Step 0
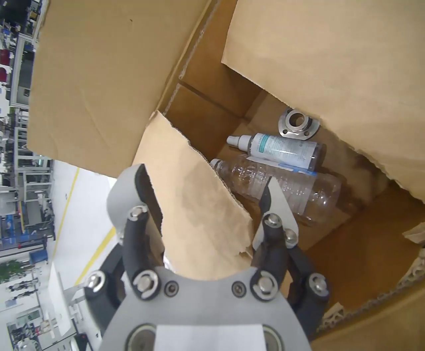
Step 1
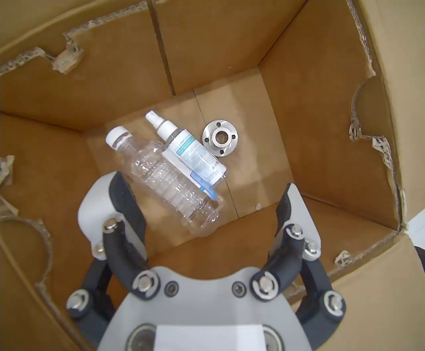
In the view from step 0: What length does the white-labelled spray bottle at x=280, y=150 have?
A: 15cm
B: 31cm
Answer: A: 15cm
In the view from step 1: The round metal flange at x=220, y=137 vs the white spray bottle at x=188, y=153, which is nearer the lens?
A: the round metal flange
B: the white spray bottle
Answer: B: the white spray bottle
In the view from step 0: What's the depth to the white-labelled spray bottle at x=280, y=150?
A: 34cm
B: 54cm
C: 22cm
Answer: C: 22cm
